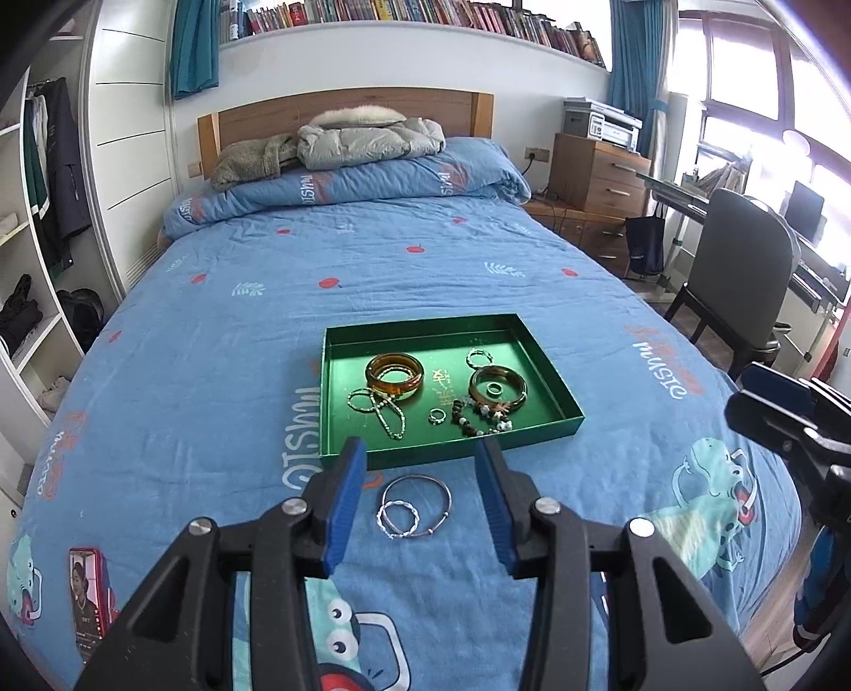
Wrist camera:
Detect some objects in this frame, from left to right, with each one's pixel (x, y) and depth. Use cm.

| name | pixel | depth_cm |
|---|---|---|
| grey puffer jacket | [319, 148] | 99.9 |
| brown bangle | [381, 364] | 43.9 |
| silver ring | [436, 416] | 38.7 |
| beaded bracelet | [497, 415] | 37.7 |
| brown bangle | [507, 375] | 43.6 |
| green tray | [550, 411] | 39.5 |
| white printer | [585, 117] | 127.2 |
| wooden drawer cabinet | [594, 176] | 138.3 |
| wooden drawer cabinet | [605, 243] | 165.7 |

